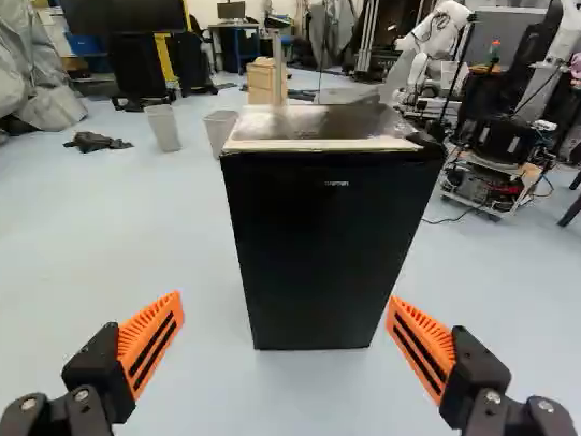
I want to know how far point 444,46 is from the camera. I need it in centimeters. 228.7 cm
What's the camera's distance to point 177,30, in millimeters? 3321 mm
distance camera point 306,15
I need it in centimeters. 699.8 cm
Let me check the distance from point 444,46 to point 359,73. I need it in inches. 153.1 in
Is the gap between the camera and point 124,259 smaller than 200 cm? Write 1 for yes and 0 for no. 1
